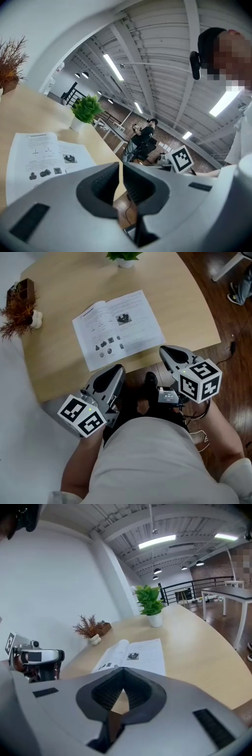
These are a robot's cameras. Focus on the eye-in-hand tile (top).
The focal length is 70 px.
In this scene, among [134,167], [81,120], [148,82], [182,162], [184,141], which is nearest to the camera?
[134,167]

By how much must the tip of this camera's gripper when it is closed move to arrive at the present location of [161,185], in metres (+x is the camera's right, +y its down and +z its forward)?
(0.026, -0.003, -0.060)

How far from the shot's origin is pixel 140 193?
2.66 inches

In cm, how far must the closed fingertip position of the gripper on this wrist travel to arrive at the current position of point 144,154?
240.5

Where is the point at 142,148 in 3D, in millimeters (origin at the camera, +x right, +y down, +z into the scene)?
(402, 556, 1748)

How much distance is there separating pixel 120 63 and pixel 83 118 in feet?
7.669

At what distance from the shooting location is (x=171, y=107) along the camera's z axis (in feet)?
9.723

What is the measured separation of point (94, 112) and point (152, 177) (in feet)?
1.742

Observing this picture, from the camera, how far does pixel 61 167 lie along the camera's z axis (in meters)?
0.160

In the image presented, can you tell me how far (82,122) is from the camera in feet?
1.549

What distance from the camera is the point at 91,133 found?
66.6cm

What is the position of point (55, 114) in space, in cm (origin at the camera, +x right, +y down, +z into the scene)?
(-54.6, -9.5, 44.4)

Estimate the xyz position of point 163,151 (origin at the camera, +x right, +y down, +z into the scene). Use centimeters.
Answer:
(202.8, 133.4, 367.4)

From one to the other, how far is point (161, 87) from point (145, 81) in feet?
2.065

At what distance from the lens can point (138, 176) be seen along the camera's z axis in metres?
0.072

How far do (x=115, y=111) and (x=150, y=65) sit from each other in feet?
9.805

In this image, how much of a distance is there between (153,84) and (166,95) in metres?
0.669

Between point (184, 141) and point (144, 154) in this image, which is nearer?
point (144, 154)

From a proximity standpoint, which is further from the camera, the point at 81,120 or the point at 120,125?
the point at 120,125

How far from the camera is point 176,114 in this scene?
3098 millimetres

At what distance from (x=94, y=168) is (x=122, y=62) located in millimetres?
3320

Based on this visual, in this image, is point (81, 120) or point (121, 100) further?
point (121, 100)

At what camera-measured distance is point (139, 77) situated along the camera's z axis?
223.2 cm

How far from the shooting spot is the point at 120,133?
198.1 centimetres

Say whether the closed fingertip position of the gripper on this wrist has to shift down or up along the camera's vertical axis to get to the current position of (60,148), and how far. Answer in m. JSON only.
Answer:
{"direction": "down", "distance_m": 0.042}

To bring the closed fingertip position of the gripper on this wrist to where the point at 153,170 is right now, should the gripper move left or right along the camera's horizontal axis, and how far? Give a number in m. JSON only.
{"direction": "right", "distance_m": 0.028}

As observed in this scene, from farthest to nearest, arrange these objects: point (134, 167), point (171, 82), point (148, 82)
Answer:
point (148, 82) > point (171, 82) > point (134, 167)
